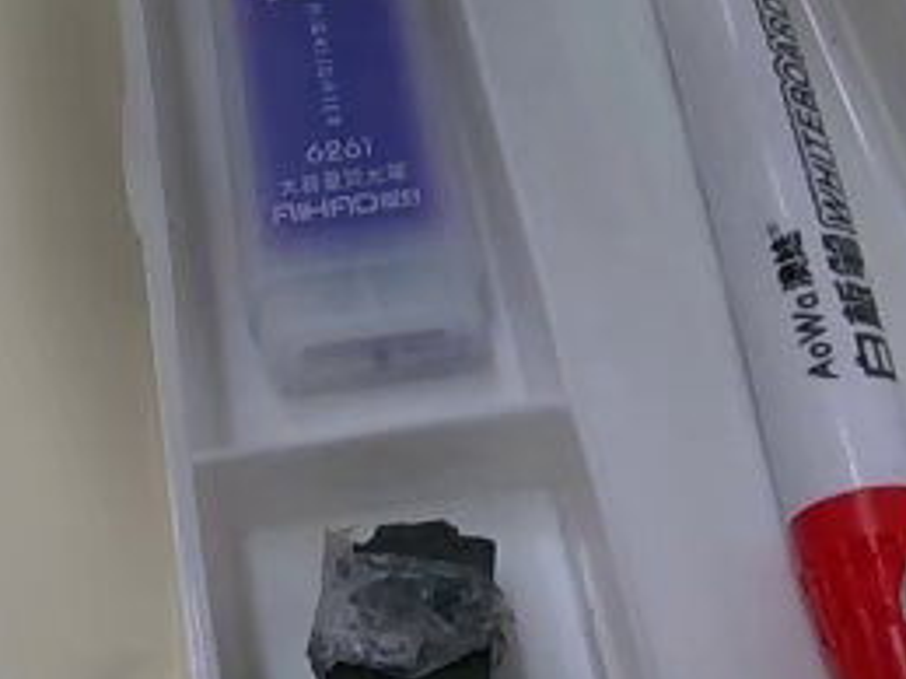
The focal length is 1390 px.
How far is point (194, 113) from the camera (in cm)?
15.8
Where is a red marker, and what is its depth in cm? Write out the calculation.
Pixel: (802, 295)
Edges: (744, 344), (876, 309)
Apparent size = √((876 − 744)² + (344 − 309)²) = 137 px
Actual size ≈ 1.3 cm
Distance from the camera = focal length × actual size ÷ apparent size = 1390 × 1.3 ÷ 137 = 13.2 cm
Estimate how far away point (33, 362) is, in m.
0.154
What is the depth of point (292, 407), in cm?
14.4
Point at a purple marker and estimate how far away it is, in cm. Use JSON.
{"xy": [358, 257], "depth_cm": 14.1}
